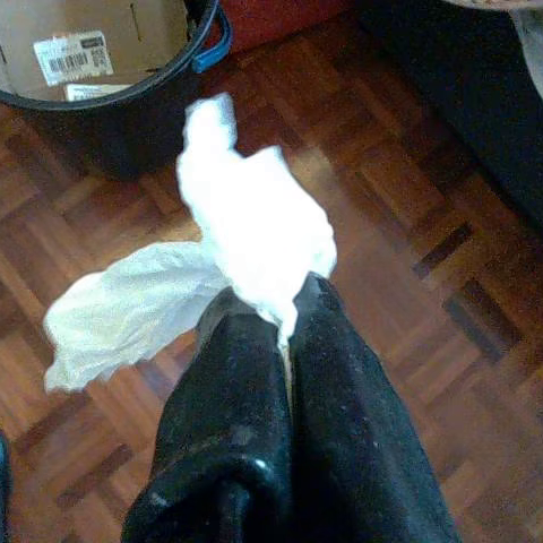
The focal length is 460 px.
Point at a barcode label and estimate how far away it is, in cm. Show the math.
Pixel: (71, 57)
Endpoints: (40, 64), (107, 51)
Apparent size = √((107 − 40)² + (64 − 51)²) = 68 px
True size ≈ 8.2 cm
Depth = focal length × true size / apparent size = 460 × 8.2 / 68 = 55.5 cm
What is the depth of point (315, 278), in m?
0.083
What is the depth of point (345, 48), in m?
0.770
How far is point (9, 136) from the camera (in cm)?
69.7
